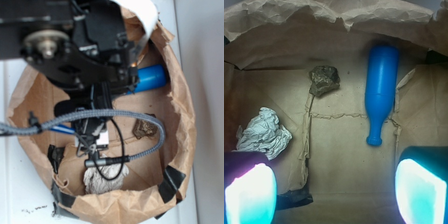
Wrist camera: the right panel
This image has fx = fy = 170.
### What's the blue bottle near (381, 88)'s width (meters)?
About 0.032 m.

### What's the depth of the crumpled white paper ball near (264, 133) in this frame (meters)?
About 0.172 m.

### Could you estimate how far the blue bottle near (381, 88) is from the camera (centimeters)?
About 18.3 cm.

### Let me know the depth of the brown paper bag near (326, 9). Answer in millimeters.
About 114 mm.

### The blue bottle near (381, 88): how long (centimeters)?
About 11.2 cm.

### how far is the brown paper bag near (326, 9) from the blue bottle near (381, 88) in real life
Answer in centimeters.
About 10.3 cm.

